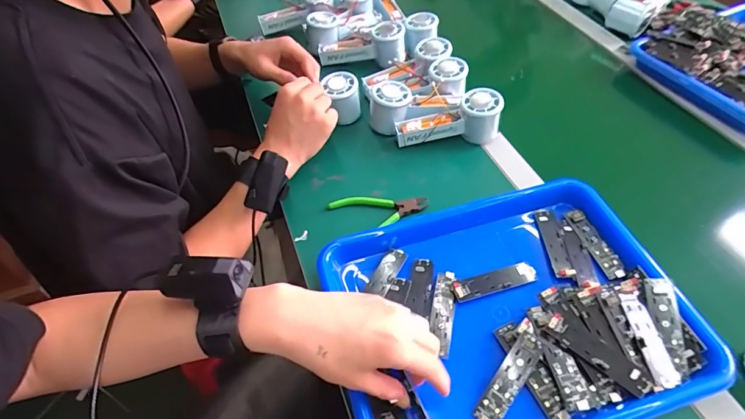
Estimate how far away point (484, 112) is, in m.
0.57
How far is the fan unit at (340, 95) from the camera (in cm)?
62.4
